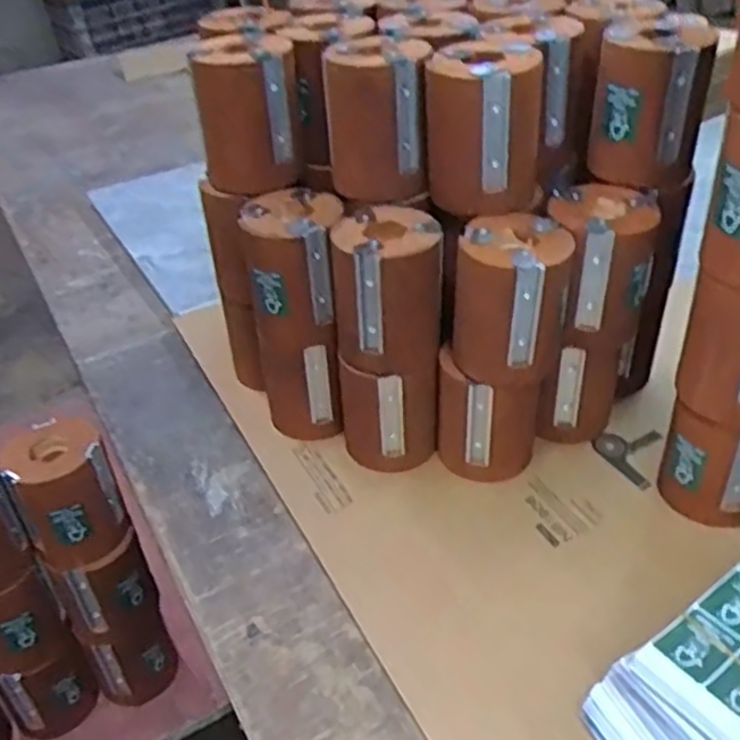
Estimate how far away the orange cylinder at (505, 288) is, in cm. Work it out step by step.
Opposite edges: (515, 213), (514, 383)
True span: about 12.3 cm
Span in the image = sqrt((515 - 514)^2 + (383 - 213)^2) = 170 px
Focal length: about 770 px
Distance from the camera = focal length * true span / span in the image = 770 * 12.3 / 170 = 55.7 cm
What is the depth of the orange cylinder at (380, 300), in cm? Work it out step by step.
Opposite edges: (386, 205), (386, 375)
True span: about 12.7 cm
Span in the image = 375 - 205 = 170 px
Distance from the camera = focal length * true span / span in the image = 770 * 12.7 / 170 = 57.5 cm
